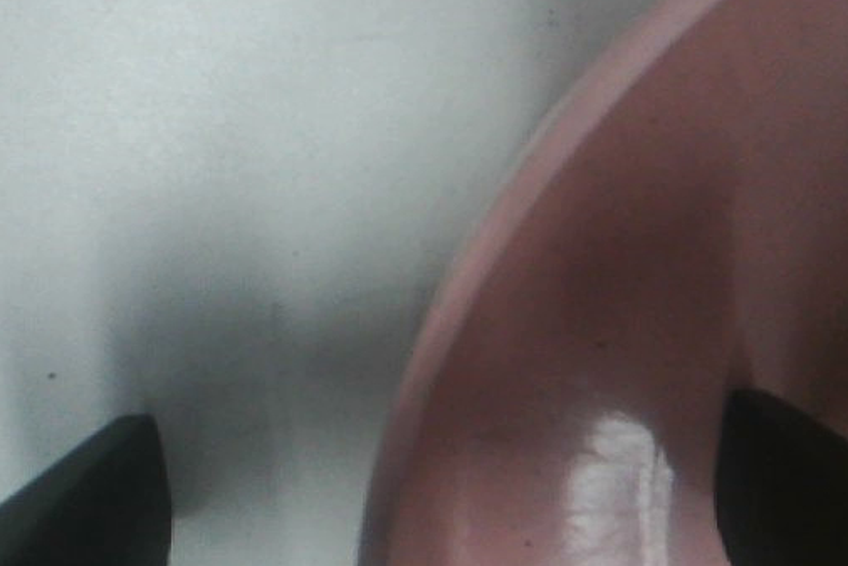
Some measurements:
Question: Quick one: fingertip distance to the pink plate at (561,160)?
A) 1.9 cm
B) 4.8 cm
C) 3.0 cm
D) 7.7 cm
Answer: B

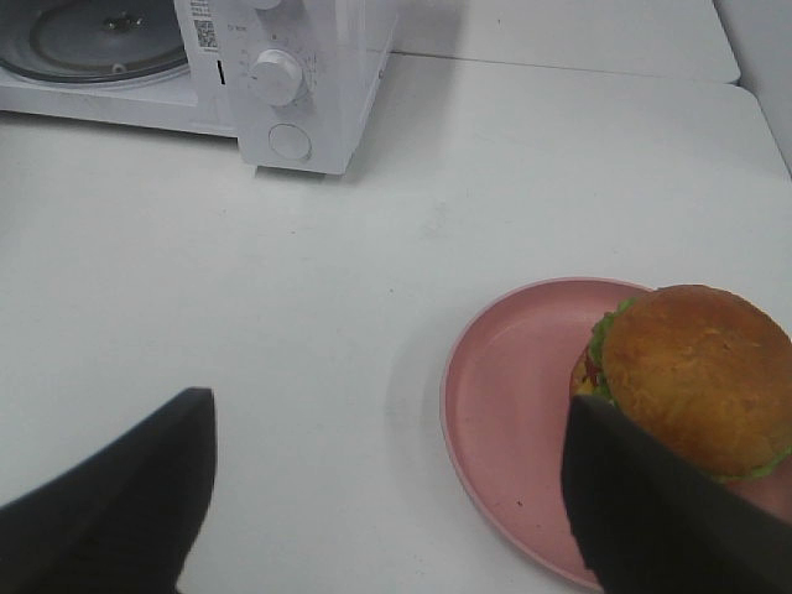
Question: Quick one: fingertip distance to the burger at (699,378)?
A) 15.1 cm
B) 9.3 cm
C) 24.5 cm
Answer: C

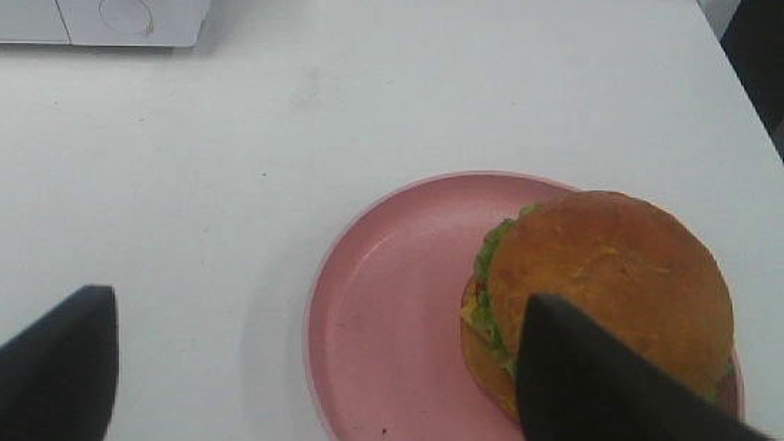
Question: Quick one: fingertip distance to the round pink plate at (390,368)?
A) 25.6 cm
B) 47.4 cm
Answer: A

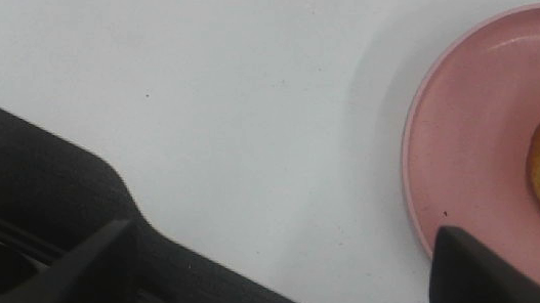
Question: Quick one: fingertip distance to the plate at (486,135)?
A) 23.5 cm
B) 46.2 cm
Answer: A

